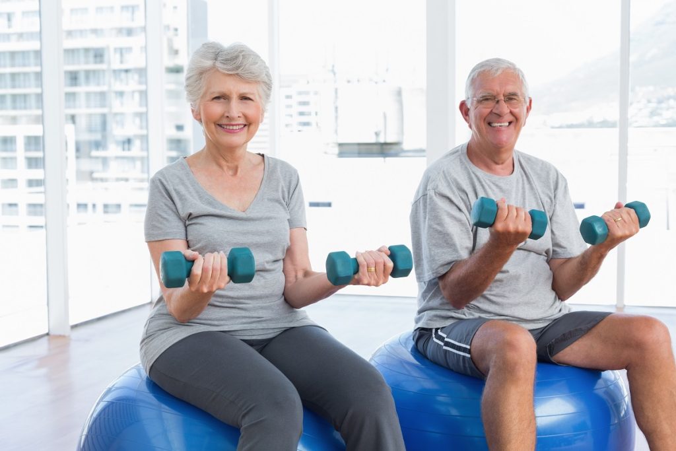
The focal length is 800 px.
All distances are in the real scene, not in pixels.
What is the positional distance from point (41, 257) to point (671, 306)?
10.4 ft

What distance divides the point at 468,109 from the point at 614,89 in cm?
254

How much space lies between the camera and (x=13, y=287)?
11.8 ft

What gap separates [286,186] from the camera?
71.9 inches

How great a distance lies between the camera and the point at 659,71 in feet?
13.7

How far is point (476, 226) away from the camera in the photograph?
1686mm

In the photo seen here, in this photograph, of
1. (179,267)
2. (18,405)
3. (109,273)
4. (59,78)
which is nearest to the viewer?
(179,267)

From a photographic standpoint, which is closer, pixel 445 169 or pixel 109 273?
pixel 445 169

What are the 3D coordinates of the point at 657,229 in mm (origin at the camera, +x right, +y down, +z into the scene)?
(1690, 21, 4246)

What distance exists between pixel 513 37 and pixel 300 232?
9.58 feet

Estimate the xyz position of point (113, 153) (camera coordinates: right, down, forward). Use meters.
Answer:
(-1.24, -0.40, 4.43)

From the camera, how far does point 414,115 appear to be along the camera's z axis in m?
4.57

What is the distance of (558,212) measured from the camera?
6.59 feet

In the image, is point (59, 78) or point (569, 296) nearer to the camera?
point (569, 296)

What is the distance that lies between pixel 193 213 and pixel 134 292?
3.02 metres

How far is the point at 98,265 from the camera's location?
429cm

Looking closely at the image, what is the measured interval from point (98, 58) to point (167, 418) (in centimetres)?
322

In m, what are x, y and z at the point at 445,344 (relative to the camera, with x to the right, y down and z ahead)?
(0.24, 0.27, 1.83)

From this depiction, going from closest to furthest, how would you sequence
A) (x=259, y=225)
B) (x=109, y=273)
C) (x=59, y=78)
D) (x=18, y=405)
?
(x=259, y=225) → (x=18, y=405) → (x=59, y=78) → (x=109, y=273)

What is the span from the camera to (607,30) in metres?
4.22

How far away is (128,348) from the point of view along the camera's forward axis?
356cm

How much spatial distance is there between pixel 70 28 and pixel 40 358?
5.72 feet

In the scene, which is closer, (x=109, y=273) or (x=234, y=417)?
(x=234, y=417)
